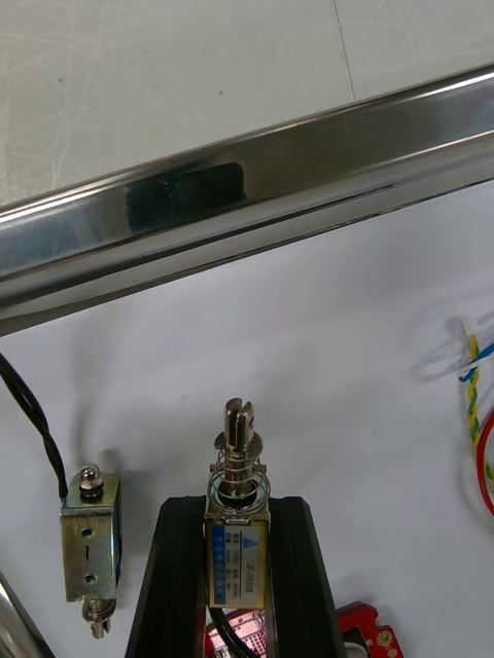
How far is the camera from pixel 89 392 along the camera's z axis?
0.361 ft

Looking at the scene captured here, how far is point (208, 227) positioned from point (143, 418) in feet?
0.204

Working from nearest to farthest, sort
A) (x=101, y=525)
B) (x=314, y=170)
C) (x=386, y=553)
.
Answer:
(x=314, y=170)
(x=101, y=525)
(x=386, y=553)

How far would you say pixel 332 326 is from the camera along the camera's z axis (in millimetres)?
114

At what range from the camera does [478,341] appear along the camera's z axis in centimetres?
12.1

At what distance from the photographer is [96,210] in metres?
0.071

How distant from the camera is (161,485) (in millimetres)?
120

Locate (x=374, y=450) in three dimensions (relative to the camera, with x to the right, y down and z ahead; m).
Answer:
(0.043, 0.041, 0.126)

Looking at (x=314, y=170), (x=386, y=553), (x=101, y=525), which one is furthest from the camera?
(x=386, y=553)

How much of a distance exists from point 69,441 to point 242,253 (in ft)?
0.233

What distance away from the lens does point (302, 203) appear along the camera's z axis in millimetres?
80

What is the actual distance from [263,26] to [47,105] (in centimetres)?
5.4

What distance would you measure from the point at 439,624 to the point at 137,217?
0.179m

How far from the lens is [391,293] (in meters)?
0.114

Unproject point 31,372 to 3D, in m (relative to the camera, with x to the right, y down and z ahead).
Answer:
(-0.055, 0.014, 0.107)

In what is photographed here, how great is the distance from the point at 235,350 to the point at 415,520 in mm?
88

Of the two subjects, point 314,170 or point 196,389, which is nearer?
point 314,170

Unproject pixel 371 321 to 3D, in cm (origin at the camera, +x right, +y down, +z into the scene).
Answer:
(3.8, 0.1, 11.5)

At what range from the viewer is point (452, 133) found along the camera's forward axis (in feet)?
0.248

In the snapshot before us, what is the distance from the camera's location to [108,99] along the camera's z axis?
94mm

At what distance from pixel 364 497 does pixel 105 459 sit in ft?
0.269

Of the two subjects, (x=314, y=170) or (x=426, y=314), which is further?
(x=426, y=314)

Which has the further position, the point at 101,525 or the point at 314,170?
the point at 101,525
